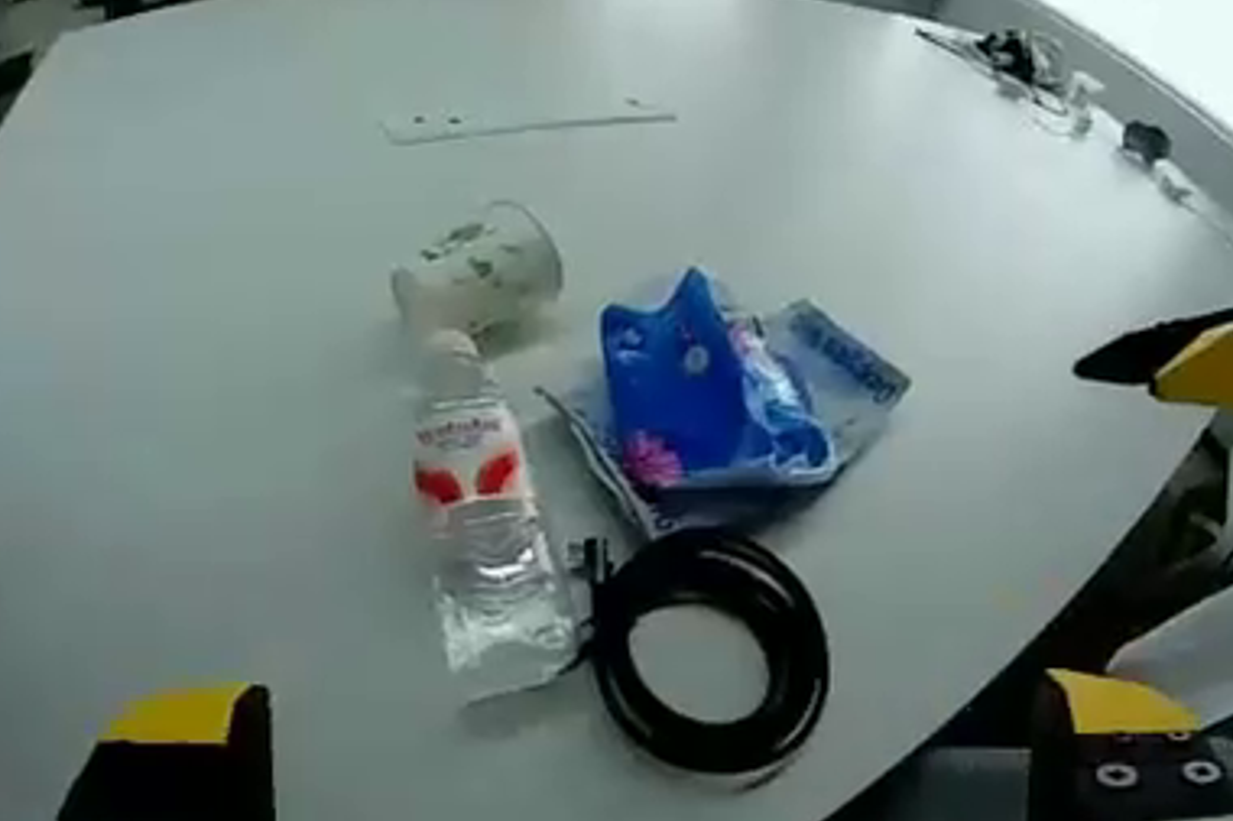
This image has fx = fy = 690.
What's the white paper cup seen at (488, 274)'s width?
About 61 millimeters
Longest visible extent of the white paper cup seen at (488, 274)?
About 91 millimeters
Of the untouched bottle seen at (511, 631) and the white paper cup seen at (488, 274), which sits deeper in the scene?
The white paper cup
